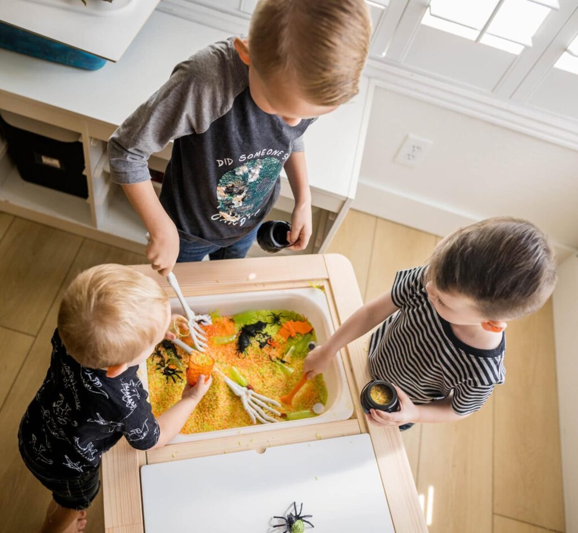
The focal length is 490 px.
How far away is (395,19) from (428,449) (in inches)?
50.1

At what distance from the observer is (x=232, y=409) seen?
98cm

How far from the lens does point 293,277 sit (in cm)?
106

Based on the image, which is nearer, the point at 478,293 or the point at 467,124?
the point at 478,293

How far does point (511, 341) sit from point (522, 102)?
833mm

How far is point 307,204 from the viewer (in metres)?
1.05

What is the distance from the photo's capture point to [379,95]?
1.53 metres

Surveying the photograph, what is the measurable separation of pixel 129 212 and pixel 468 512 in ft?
4.62

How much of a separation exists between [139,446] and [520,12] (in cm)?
132

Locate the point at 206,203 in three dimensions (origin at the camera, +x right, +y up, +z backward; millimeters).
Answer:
(-160, 122, -958)

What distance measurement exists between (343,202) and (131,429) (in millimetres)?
754

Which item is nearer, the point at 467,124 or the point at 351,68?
the point at 351,68

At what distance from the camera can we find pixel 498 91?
144cm

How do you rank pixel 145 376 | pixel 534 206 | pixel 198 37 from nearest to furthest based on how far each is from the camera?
pixel 145 376
pixel 198 37
pixel 534 206

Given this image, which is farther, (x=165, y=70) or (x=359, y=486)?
(x=165, y=70)

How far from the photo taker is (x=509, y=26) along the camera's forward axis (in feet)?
4.17

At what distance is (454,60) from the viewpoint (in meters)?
1.39

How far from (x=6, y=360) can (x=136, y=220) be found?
1.84ft

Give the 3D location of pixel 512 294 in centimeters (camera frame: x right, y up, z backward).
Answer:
(30, -4, -65)

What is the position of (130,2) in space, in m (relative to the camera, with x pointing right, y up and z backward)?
(-0.39, 0.64, -1.20)

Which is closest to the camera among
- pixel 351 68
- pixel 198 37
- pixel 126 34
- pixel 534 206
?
pixel 351 68

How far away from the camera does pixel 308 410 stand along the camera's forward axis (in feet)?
3.27

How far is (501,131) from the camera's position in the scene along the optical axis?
5.01ft
